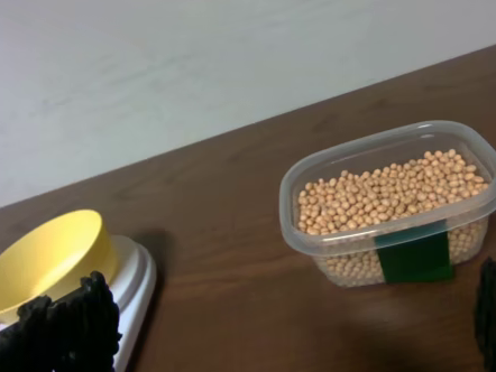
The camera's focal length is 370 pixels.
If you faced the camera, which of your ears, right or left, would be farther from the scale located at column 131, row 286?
Left.
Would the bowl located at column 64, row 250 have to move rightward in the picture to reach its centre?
Yes.
